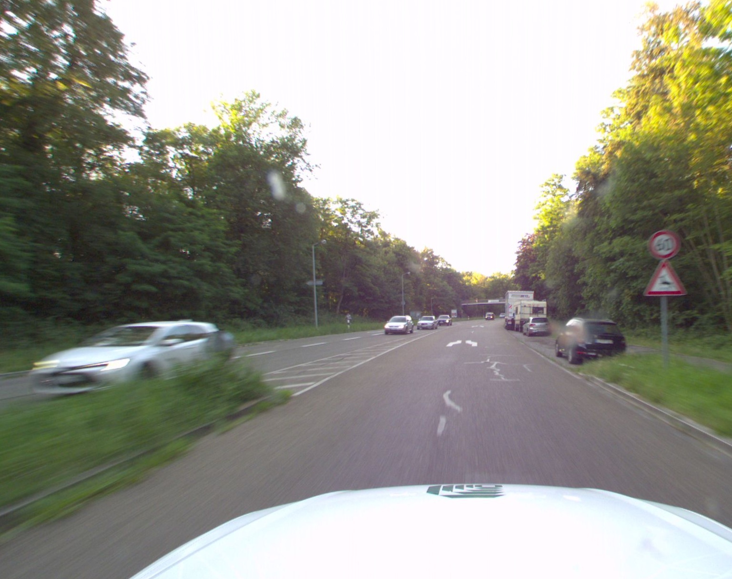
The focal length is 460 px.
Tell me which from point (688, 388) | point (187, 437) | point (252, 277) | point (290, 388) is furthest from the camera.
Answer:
point (252, 277)

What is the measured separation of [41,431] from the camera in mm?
5454

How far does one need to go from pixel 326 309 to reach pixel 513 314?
104 feet

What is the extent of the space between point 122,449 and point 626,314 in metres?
26.2

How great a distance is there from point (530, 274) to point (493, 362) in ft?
139

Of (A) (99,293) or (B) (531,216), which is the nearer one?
(A) (99,293)

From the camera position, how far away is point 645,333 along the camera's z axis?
71.4 ft

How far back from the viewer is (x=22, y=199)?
1033 inches

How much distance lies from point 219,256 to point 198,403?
26784mm

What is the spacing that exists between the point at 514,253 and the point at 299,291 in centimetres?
2745

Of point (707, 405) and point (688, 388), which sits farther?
point (688, 388)

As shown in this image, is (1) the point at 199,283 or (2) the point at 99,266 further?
(1) the point at 199,283

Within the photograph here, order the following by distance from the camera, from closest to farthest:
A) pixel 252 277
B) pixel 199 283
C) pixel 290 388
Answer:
1. pixel 290 388
2. pixel 199 283
3. pixel 252 277

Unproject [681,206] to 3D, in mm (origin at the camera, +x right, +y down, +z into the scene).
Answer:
(14067, -3714, 18471)

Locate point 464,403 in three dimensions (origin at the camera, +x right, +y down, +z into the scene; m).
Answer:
(1.74, 1.95, 7.76)

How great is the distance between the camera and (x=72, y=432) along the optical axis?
552 cm

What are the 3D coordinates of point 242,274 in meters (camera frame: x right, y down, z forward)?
(-9.76, -1.10, 41.64)

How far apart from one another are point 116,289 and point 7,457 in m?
24.3

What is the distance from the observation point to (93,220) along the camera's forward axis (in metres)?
30.8

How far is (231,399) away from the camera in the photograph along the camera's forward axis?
24.8 ft

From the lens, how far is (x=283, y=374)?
1274 cm

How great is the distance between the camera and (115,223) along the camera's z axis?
1177 inches

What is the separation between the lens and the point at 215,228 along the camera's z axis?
3336 cm
